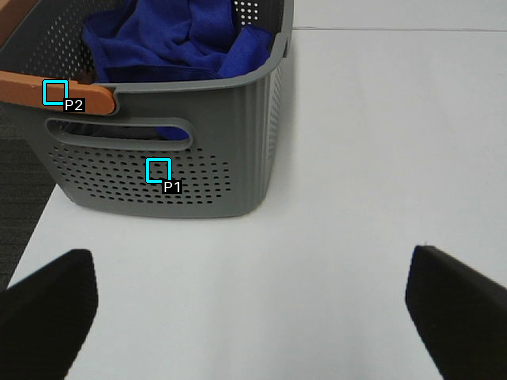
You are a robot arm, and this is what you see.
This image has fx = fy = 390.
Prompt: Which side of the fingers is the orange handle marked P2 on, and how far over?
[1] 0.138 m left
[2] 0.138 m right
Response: [1] 0.138 m left

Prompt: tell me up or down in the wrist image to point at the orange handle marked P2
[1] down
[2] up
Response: [2] up

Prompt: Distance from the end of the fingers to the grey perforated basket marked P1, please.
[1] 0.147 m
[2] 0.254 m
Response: [2] 0.254 m

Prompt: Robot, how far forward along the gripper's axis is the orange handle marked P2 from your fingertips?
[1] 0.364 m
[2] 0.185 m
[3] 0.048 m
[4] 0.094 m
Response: [2] 0.185 m

